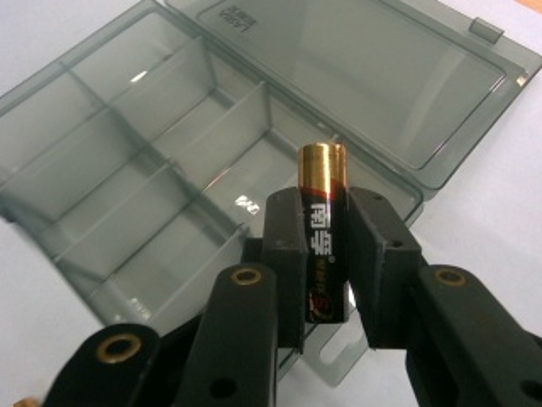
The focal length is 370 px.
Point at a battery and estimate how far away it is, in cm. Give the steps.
Location: (320, 156)
Endpoints: (322, 143), (324, 322)
Apparent size = √((324 - 322)² + (322 - 143)²) = 179 px
True size ≈ 5.1 cm
Depth = focal length × true size / apparent size = 370 × 5.1 / 179 = 10.5 cm
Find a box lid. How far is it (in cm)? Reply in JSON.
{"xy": [412, 73], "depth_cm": 23.3}
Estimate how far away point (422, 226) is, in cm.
19.8
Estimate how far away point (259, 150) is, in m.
0.22
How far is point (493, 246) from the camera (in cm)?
19.1
